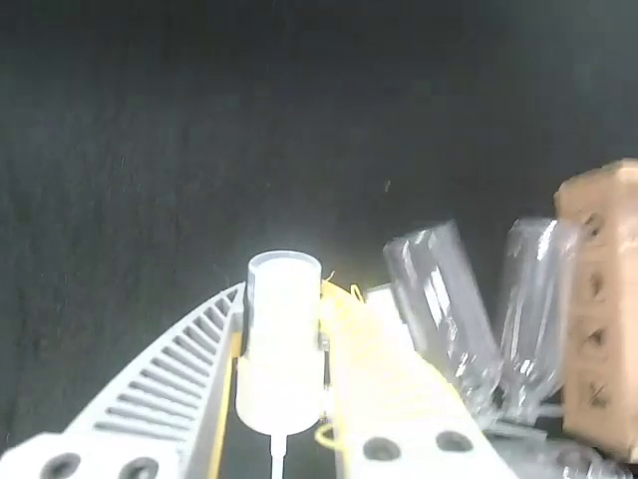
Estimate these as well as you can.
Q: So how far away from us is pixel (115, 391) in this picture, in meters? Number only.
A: 0.084
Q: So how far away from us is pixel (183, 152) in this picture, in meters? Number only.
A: 0.257
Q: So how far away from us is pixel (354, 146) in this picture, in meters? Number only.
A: 0.270
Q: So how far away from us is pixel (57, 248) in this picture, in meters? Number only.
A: 0.246
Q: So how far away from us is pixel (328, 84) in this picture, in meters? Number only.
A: 0.269
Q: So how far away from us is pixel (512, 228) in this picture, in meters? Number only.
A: 0.279
